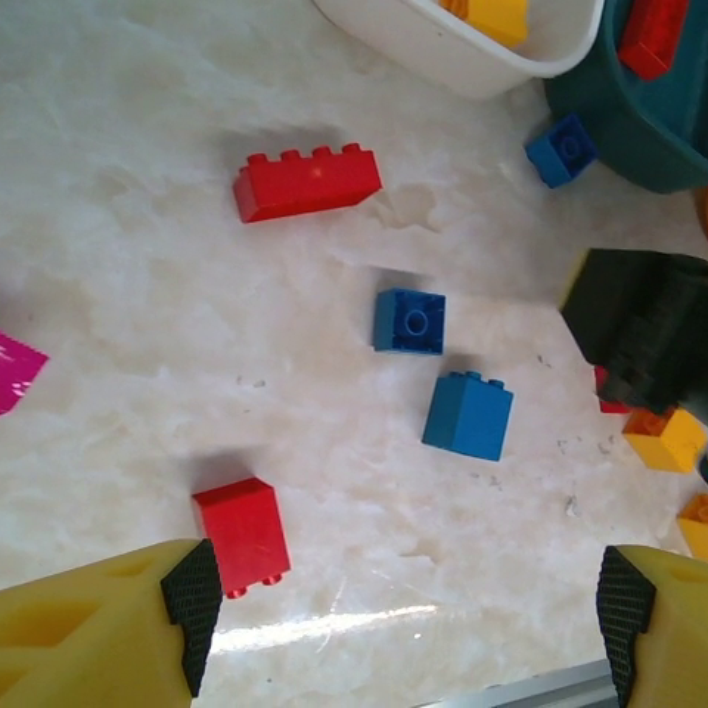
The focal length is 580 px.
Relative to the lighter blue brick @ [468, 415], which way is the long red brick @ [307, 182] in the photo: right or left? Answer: left
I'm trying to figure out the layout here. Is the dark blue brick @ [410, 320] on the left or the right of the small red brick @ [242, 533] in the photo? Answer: right
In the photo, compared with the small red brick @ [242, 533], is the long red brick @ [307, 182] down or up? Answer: up
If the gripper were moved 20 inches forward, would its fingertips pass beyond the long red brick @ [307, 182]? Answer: yes
